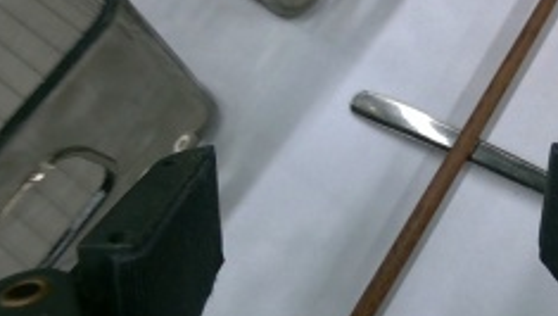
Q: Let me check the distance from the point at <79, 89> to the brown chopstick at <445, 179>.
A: 10.6 centimeters
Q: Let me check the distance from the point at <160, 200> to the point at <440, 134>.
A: 11.0 centimeters
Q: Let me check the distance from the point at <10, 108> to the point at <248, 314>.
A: 11.2 centimeters
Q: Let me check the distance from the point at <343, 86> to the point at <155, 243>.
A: 11.7 centimeters
